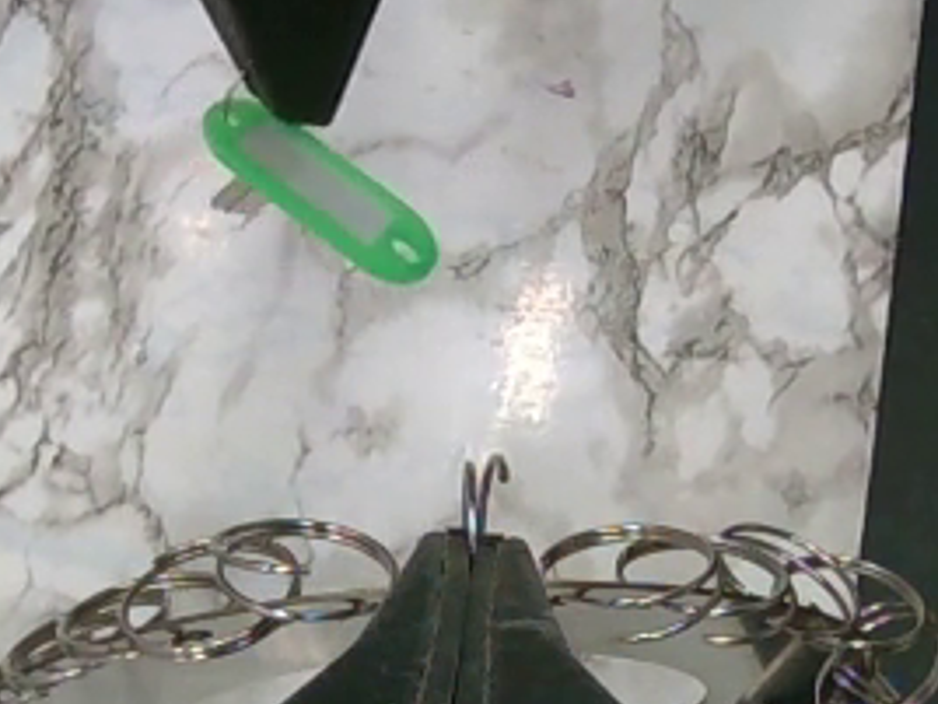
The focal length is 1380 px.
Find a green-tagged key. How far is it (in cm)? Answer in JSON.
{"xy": [288, 166], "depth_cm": 24.4}
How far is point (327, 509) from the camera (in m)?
0.38
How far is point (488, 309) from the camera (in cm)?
40.6
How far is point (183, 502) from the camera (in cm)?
38.7
